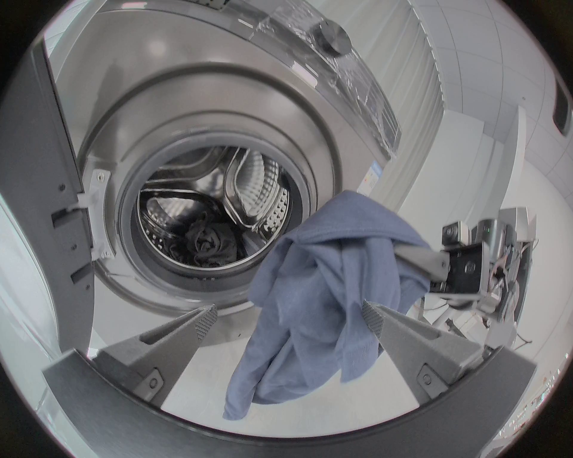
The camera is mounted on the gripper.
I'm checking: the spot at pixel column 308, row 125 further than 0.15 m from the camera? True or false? True
